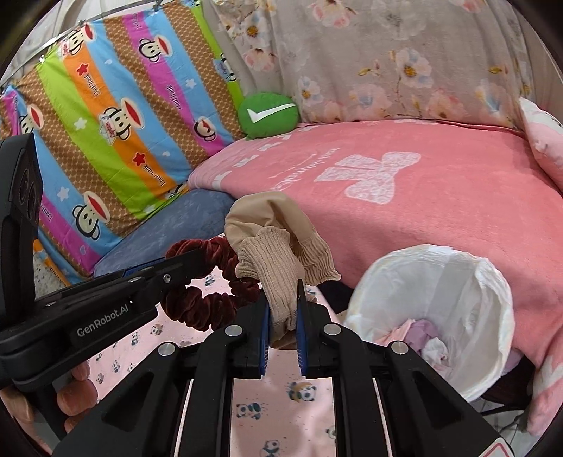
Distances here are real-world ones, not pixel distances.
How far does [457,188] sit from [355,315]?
339 mm

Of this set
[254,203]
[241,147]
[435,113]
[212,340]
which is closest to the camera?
[212,340]

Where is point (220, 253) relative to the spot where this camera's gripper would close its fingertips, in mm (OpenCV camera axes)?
(-41, -26, 7)

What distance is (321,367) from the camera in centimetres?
6.5

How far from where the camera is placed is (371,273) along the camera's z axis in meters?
0.29

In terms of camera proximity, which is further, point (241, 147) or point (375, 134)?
point (241, 147)

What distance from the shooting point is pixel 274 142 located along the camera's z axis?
3.153 feet

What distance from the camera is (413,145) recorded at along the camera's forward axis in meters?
0.53

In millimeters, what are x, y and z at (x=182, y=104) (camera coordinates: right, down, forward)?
(-506, -665, 863)

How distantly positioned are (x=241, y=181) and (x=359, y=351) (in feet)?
2.31

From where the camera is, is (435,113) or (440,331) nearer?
(440,331)

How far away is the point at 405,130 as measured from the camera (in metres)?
0.63

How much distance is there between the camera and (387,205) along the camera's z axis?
0.37m

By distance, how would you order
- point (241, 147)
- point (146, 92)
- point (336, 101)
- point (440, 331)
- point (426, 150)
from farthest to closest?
point (241, 147), point (336, 101), point (146, 92), point (426, 150), point (440, 331)

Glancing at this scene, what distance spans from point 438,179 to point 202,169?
1008 millimetres

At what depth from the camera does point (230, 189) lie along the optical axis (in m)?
0.77

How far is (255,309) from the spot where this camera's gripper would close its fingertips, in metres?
0.04

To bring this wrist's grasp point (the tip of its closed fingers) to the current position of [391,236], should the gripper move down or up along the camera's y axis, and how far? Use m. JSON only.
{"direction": "up", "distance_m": 0.037}

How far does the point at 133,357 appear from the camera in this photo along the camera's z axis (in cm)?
31.6

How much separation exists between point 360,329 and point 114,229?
1.07 meters

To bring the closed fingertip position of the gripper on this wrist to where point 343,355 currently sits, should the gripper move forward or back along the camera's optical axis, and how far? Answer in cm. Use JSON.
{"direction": "back", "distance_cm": 6.5}

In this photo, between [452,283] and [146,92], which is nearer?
[452,283]

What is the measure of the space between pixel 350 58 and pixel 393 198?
74.8cm

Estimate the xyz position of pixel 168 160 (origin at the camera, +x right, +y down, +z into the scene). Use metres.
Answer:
(-0.564, -0.375, 0.918)

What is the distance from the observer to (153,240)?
29.13 inches

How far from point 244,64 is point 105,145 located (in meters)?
0.87

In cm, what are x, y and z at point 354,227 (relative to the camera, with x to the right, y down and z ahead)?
(14.0, -1.8, 41.0)
